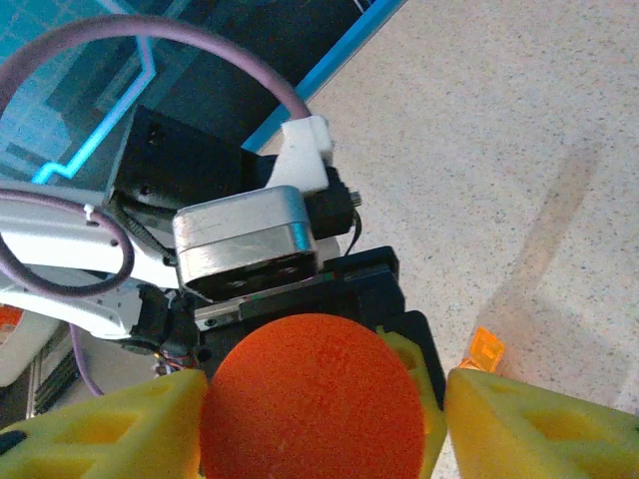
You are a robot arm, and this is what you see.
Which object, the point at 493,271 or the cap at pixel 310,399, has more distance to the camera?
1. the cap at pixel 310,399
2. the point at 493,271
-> 2.
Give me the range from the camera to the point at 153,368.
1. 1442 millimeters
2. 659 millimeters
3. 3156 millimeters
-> 2.
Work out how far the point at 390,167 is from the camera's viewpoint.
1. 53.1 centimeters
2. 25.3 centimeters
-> 1.
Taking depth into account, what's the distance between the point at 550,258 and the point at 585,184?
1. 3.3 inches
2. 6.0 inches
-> 1.
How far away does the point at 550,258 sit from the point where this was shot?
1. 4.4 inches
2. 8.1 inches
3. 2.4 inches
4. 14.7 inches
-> 4.
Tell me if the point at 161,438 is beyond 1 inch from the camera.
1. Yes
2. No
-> 1.
